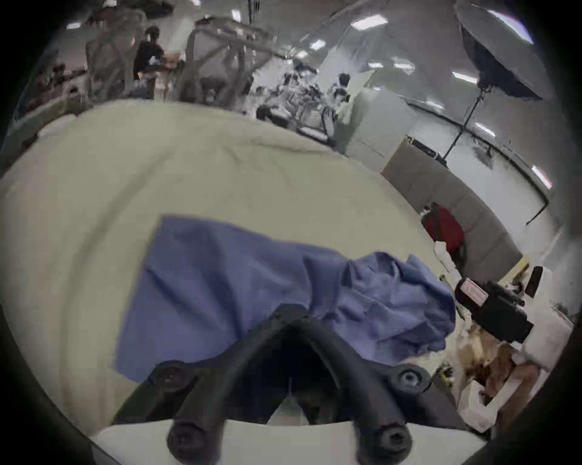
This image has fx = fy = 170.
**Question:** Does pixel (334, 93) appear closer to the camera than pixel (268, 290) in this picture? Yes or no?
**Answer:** no

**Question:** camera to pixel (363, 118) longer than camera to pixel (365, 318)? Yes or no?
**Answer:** yes

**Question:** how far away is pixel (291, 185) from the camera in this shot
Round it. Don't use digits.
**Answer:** thirty-four centimetres

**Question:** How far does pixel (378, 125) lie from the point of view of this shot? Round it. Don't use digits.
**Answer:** two hundred fifty centimetres

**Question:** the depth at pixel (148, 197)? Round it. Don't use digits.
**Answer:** seventeen centimetres

